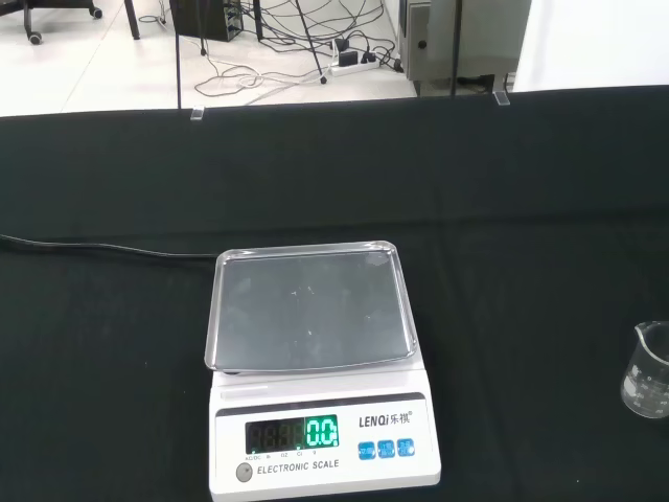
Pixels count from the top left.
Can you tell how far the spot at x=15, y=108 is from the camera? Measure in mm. That's 2456 millimeters.
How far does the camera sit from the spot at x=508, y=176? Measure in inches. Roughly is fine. Its depth is about 35 inches.
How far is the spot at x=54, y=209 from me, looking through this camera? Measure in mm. Around 840 millimeters.
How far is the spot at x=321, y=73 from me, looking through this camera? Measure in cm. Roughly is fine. Approximately 263 centimeters.
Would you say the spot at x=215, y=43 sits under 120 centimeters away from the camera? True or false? False
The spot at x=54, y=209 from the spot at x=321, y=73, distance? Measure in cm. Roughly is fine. Roughly 194 centimeters in a straight line.
